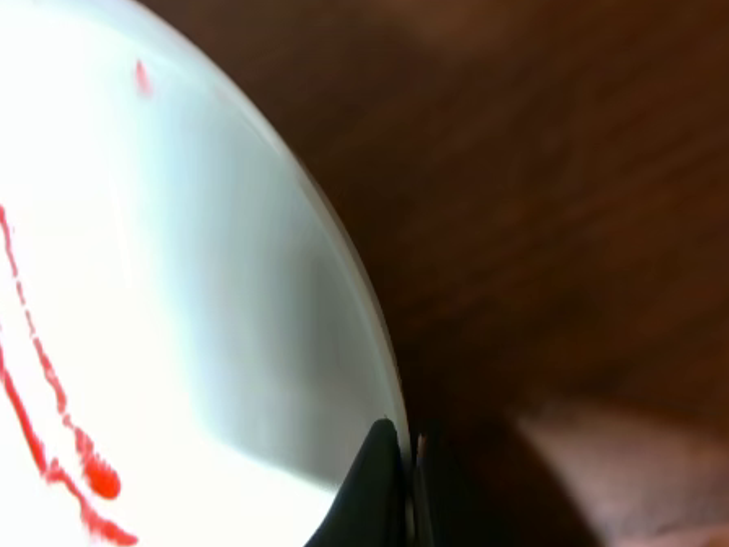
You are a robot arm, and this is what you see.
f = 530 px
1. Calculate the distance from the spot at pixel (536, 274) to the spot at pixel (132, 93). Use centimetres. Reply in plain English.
The real-world distance between the spot at pixel (536, 274) and the spot at pixel (132, 93) is approximately 9.6 cm.
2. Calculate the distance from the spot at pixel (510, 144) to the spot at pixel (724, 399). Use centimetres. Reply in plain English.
The real-world distance between the spot at pixel (510, 144) and the spot at pixel (724, 399) is approximately 7.2 cm.
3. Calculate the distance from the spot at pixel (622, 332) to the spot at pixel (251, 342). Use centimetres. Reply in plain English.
The real-world distance between the spot at pixel (622, 332) and the spot at pixel (251, 342) is approximately 8.3 cm.
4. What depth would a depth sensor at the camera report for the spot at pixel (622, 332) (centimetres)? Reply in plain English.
Measured from the camera, the spot at pixel (622, 332) is 11.4 cm away.
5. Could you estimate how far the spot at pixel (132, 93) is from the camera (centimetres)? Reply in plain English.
The camera's distance to the spot at pixel (132, 93) comes out to 11.2 cm.
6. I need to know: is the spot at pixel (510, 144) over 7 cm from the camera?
yes
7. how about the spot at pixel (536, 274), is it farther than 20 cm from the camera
no
